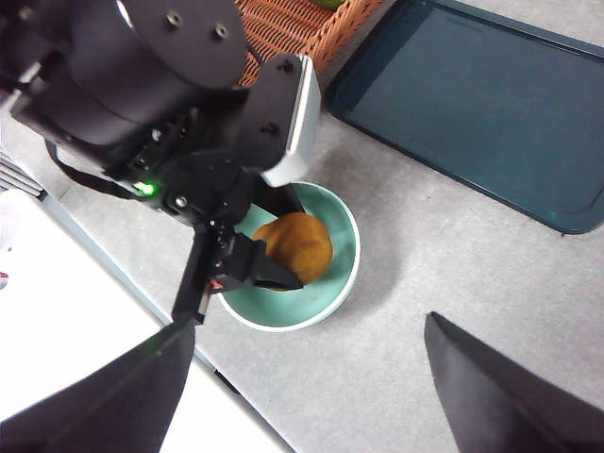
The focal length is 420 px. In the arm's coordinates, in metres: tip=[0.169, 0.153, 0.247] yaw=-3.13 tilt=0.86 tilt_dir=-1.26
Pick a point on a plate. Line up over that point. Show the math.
Plate: at (472, 104)
Where the gripper would land: (405, 390)
Gap right in the picture: about 0.080 m
Gap up in the picture: about 0.237 m
Picture right, in the arm's axes = (cos(yaw), sin(yaw)) = (cos(-3.13), sin(-3.13)) = (-1.000, -0.012)
Picture up, in the arm's axes = (-sin(yaw), cos(yaw)) = (0.012, -1.000)
Move = gap right * picture right + gap up * picture up = 0.080 * (-1.000, -0.012) + 0.237 * (0.012, -1.000) = (-0.077, -0.238) m
Goal = tip + move = (0.169, 0.153) + (-0.077, -0.238) = (0.092, -0.085) m
Length of the move = sqrt((-0.077)^2 + (-0.238)^2) = 0.250 m
Lined up before the move (within 0.02 m)? 0.250 >= 0.02, so no
